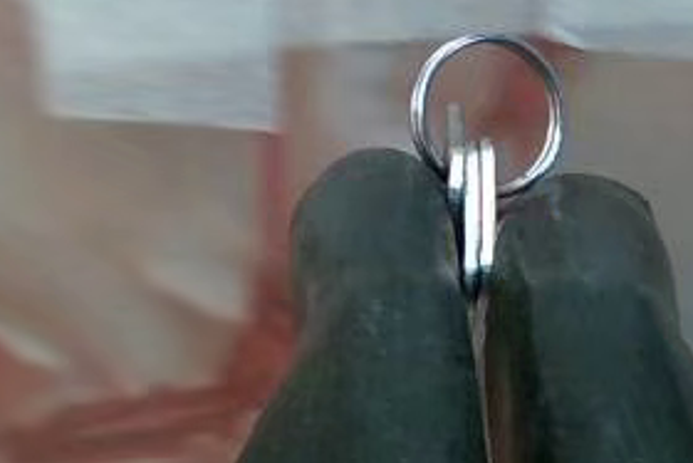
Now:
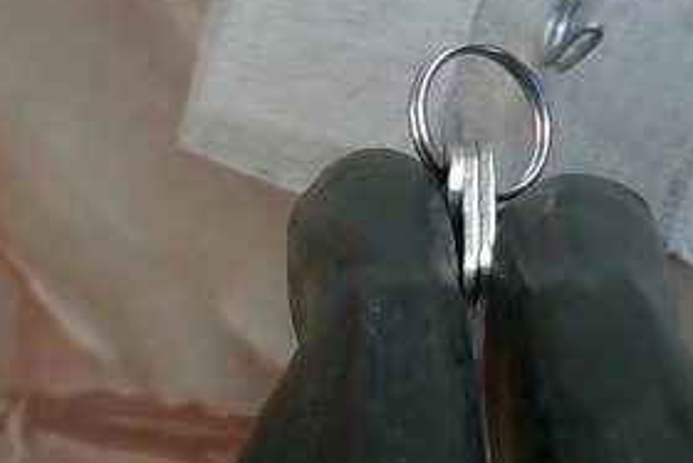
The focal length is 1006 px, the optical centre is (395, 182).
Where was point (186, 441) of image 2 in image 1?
[165, 431]
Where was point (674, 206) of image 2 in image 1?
out of view
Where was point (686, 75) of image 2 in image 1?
out of view
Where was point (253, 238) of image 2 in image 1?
[149, 186]
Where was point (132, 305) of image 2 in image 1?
[65, 303]
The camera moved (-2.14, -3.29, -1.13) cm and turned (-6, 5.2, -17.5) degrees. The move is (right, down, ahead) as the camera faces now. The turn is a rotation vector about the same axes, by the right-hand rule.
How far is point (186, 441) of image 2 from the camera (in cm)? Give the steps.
Same point in image 1: (165, 431)
Lens distortion: small
Without the rotation = (165, 431) rotated by (6, -5.2, 17.5) degrees = (23, 234)
Disparity in y = 234 − 441 = -207 px
Pixels from centre = 234 − 182 = 52 px
Depth = (focal length × move down − pixels from centre × move ahead) ÷ disparity = (1006 × (-3.29) − 52 × (-1.13)) ÷ (-207) = (-3309.74 − (-58.76)) ÷ (-207) = -3250.98 ÷ (-207) = 15.7 cm
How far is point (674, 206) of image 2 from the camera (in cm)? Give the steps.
Same point in image 1: out of view, so can't triangulate
Estimated depth ≈ 12.6 cm
